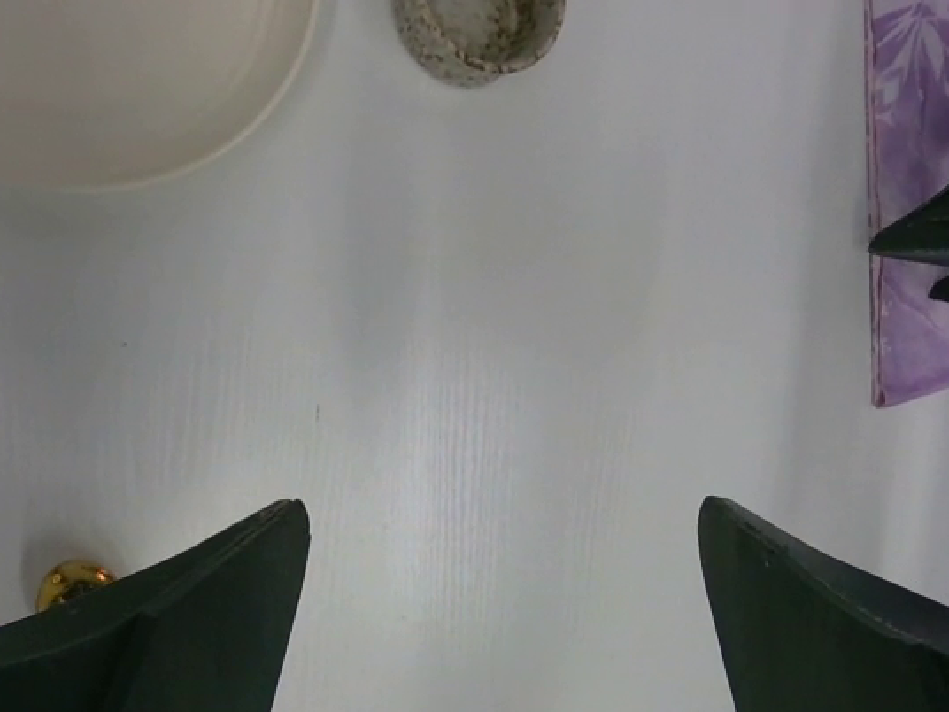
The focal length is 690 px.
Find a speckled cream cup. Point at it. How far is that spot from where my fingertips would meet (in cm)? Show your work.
Where the fingertips would meet: at (500, 515), depth ~ 14.9 cm
Speckled cream cup: at (470, 43), depth ~ 32.6 cm
Forward = object depth - fingertip depth = 32.6 - 14.9 = 17.7 cm
Right of the fingertips ~ -1.3 cm
Down from the fingertips ~ -20.1 cm
Total distance = sqrt(forward**2 + right**2 + down**2) = sqrt(17.7**2 + (-1.3)**2 + (-20.1)**2) = 26.8 cm
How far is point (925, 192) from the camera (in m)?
0.482
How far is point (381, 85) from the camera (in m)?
0.316
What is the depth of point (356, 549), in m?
0.343
